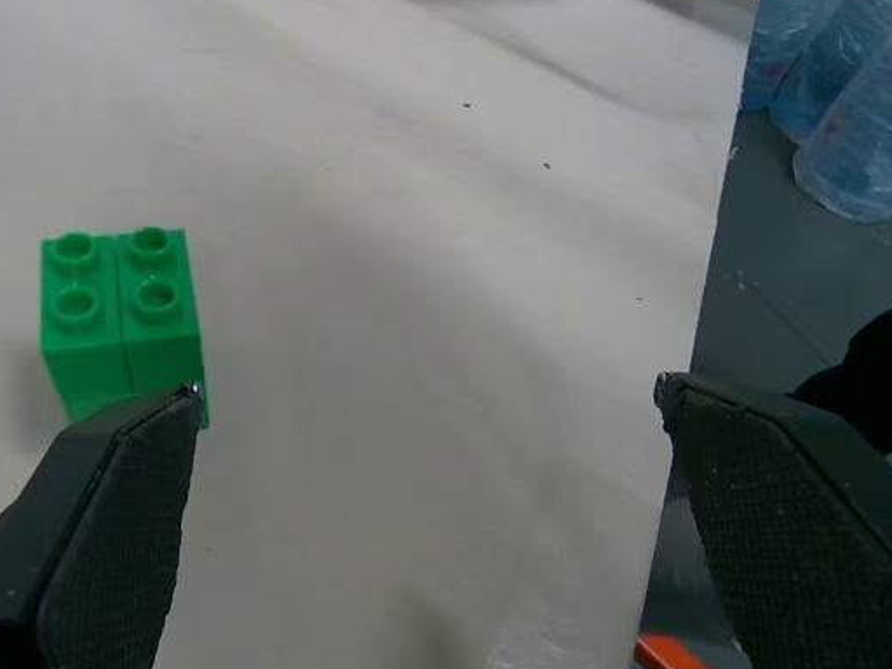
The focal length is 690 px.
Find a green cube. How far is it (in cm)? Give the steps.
Position in the image: (121, 319)
Endpoints: (40, 332), (195, 307)
Size in the image = √((195 - 40)² + (332 - 307)²) = 157 px
Physical size ≈ 3.0 cm
Distance = focal length × physical size / size in the image = 690 × 3.0 / 157 = 13.2 cm
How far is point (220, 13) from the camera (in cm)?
28.4
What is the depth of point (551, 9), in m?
0.33
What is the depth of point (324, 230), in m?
0.21
